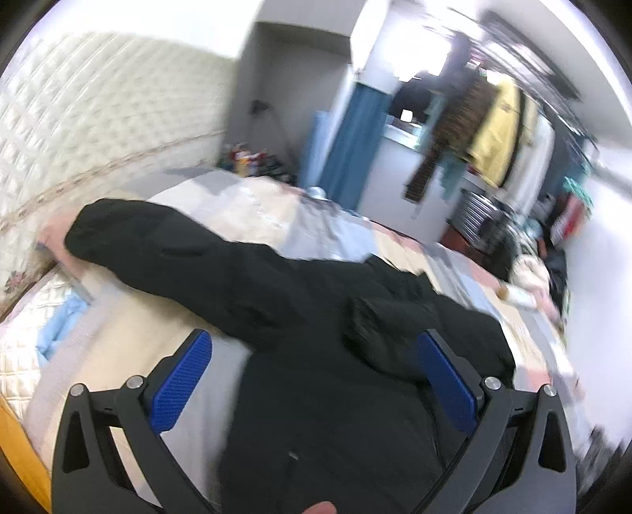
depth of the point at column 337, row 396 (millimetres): 290
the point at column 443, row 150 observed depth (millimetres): 1173
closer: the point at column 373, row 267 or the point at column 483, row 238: point at column 373, row 267
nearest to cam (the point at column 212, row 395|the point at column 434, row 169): point at column 212, row 395
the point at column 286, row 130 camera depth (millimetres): 1210
